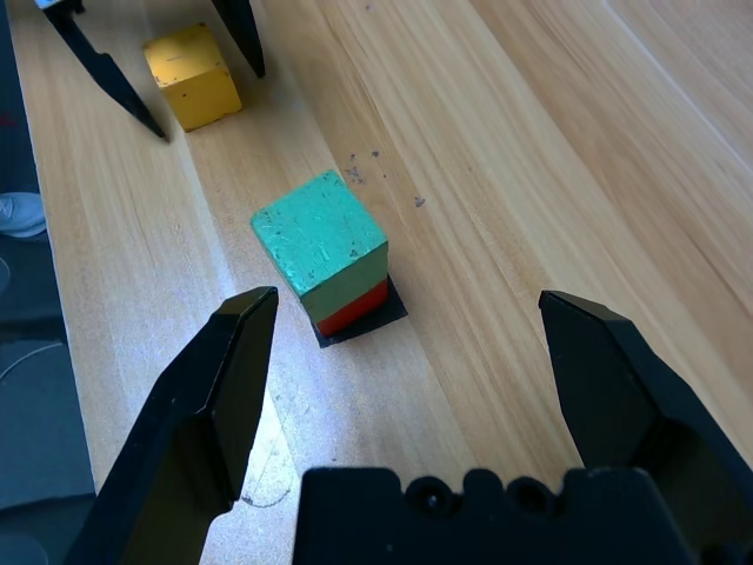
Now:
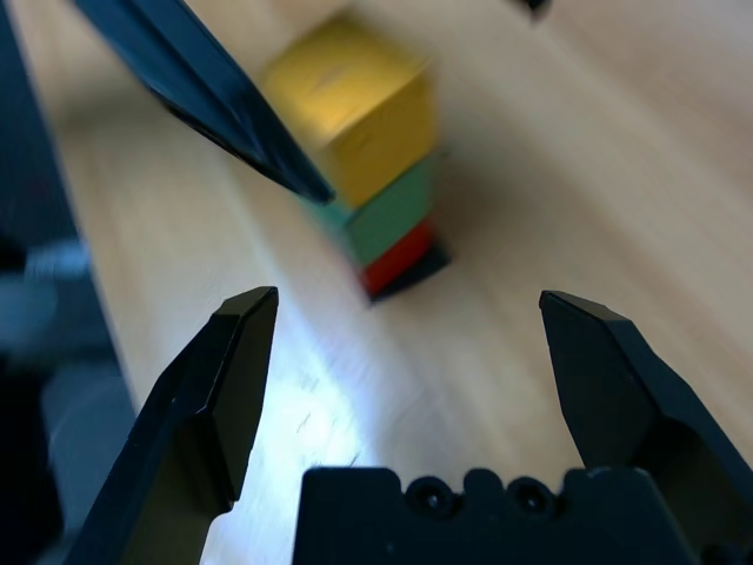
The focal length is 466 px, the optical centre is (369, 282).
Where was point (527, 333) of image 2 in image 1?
[461, 399]
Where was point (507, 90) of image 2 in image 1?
[484, 151]
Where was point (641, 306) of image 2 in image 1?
hidden
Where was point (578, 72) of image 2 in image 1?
[553, 145]
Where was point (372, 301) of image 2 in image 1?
[323, 346]
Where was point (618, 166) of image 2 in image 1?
[572, 247]
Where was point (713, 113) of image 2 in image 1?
[666, 210]
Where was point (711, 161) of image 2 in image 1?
[655, 257]
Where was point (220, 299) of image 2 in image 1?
[176, 321]
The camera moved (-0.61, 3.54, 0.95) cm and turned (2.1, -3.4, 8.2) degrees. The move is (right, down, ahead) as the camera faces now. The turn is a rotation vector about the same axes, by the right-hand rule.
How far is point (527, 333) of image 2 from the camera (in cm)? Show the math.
Same point in image 1: (461, 399)
Lens distortion: small
With the camera's turn undone = (461, 399) rotated by (-2.1, 3.4, -8.2) degrees = (509, 402)
Disparity in y = 402 - 333 = 69 px
Pixels from centre = 402 - 282 = 120 px
Depth = (focal length * move down - pixels from centre * move ahead) / disparity = (466 * 3.54 - 120 * 0.95) / 69 = (1649.64 - 114) / 69 = 1535.64 / 69 = 22.3 cm
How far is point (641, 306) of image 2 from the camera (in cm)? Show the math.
Same point in image 1: hidden, so can't triangulate
Depth by eye: about 21.7 cm
